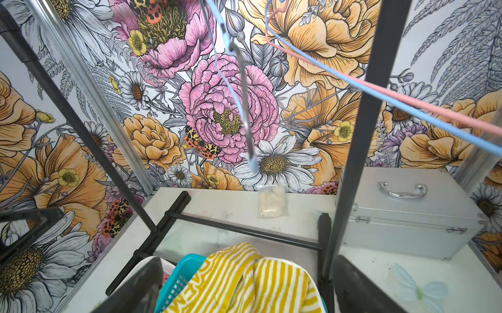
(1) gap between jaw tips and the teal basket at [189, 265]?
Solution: About 43.6 cm
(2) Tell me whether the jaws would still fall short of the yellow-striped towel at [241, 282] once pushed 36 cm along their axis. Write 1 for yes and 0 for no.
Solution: 0
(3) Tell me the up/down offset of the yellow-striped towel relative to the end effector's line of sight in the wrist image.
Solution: Down by 29.1 cm
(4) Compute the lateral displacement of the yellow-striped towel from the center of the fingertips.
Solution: Left by 1.3 cm
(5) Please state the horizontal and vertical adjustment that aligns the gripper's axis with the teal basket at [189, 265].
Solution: Left by 15.1 cm; down by 33.6 cm
